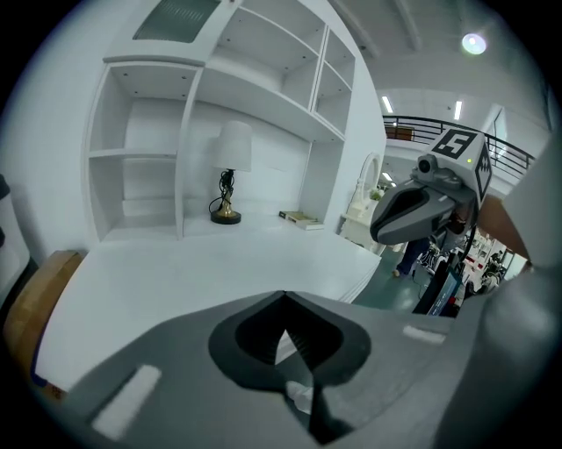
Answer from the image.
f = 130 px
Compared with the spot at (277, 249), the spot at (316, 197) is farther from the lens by 36.4 cm.
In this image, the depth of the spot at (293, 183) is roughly 83.0 cm.
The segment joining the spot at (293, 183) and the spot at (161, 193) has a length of 71.6 cm.
